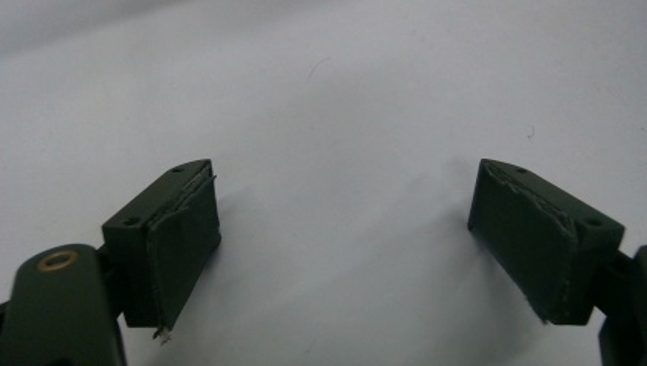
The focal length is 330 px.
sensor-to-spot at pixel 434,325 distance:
3.6 in
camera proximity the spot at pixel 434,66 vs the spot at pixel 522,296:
The spot at pixel 522,296
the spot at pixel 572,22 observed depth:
5.8 in
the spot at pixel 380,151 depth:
4.6 in
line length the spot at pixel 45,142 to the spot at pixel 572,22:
8.8 in
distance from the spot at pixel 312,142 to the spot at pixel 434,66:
2.5 in
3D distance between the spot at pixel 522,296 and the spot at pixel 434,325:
1.1 in
